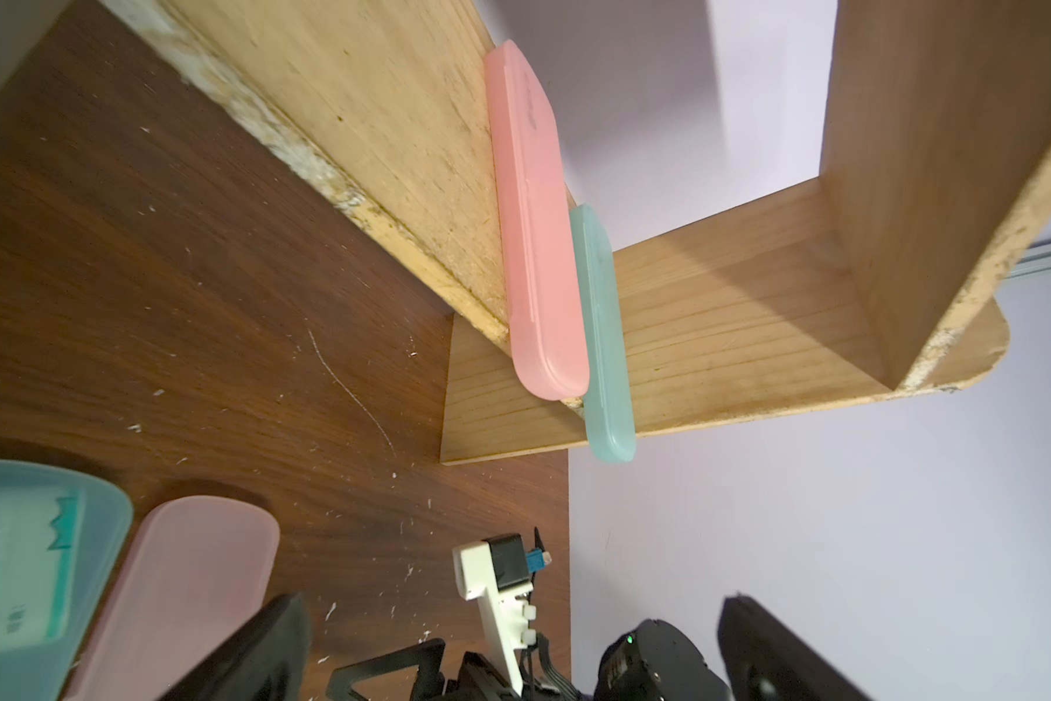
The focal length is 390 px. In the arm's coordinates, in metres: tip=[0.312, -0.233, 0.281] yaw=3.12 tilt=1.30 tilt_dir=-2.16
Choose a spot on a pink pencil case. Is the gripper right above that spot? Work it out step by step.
Pink pencil case: pixel (540, 230)
Spot straight below the gripper: (86, 605)
Error right in the picture ≈ 0.056 m
Error up in the picture ≈ 0.180 m
Picture right, in the arm's axes = (cos(yaw), sin(yaw)) = (cos(3.12), sin(3.12)) = (-1.000, 0.022)
Picture up, in the arm's axes = (-sin(yaw), cos(yaw)) = (-0.022, -1.000)
Move = error right * picture right + error up * picture up = 0.056 * (-1.000, 0.022) + 0.180 * (-0.022, -1.000) = (-0.060, -0.179) m
Target = tip + move = (0.312, -0.233) + (-0.060, -0.179) = (0.252, -0.412) m
Distance to move = sqrt((-0.060)^2 + (-0.179)^2) = 0.189 m
Lined up (within 0.02 m)? 0.189 >= 0.02, so no
